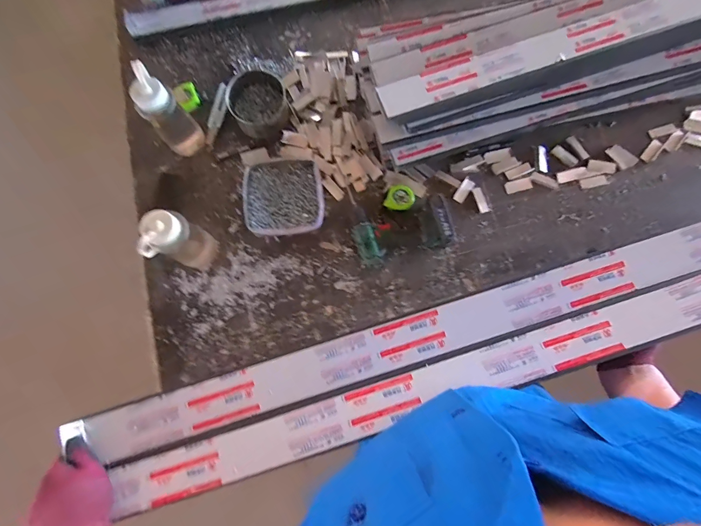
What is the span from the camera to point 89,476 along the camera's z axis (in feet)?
1.711

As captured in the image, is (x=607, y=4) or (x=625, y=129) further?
(x=625, y=129)

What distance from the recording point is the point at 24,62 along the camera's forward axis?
116.2 centimetres

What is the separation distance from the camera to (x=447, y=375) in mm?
543

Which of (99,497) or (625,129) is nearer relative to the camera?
(99,497)

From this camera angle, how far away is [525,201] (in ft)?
2.883

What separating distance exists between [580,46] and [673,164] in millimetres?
445

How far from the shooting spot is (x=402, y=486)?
0.302 m

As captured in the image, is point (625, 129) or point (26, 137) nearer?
point (625, 129)

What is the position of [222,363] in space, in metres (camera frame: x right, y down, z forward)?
(-0.293, 0.230, 0.816)

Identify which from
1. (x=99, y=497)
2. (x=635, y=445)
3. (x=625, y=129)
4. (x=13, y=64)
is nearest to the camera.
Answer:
(x=635, y=445)

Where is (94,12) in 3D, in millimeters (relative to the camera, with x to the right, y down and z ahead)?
(-925, -904, 1283)

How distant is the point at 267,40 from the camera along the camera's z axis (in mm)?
995

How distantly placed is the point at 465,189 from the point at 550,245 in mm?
245

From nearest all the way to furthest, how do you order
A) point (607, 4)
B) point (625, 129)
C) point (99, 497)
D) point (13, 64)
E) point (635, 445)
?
point (635, 445)
point (99, 497)
point (607, 4)
point (625, 129)
point (13, 64)

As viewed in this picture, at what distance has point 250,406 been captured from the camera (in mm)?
553

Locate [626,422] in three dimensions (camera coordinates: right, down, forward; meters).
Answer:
(0.233, 0.134, 0.299)

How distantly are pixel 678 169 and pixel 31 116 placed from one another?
1911 millimetres

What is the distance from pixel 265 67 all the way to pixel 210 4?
26.3 cm

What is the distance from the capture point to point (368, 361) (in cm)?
56.1

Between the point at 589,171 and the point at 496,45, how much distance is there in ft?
1.280

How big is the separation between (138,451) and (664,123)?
4.406 feet

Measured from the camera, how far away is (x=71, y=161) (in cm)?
124.3
